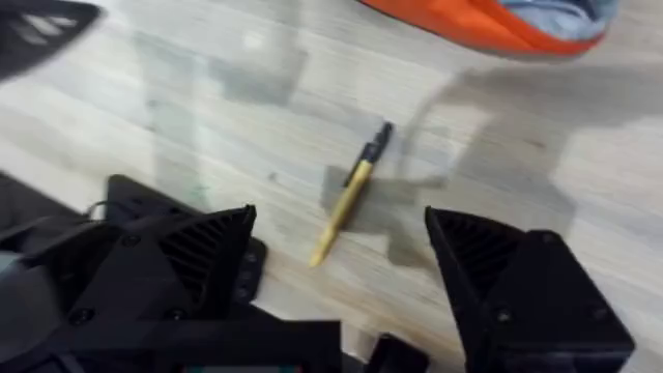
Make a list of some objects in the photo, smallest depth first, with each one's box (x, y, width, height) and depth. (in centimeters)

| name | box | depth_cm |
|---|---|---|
| orange fabric pouch | [361, 0, 242, 56] | 19.7 |
| yellow and black pen | [310, 122, 83, 145] | 30.4 |

